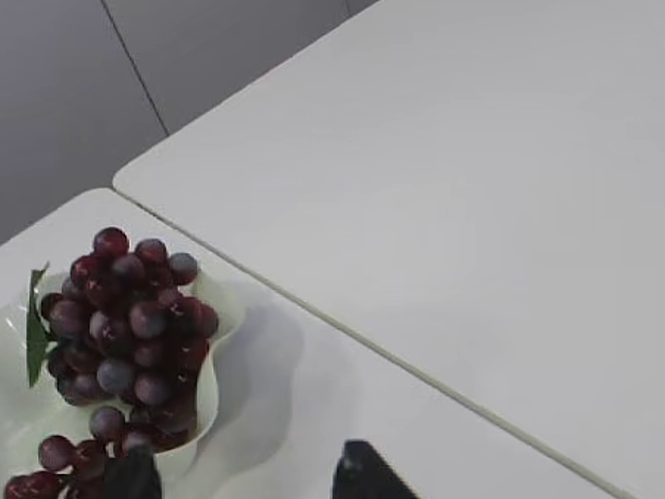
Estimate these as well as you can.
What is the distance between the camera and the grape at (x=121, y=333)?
approximately 355 millimeters
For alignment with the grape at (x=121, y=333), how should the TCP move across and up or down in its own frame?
left by 56 millimeters, down by 83 millimeters
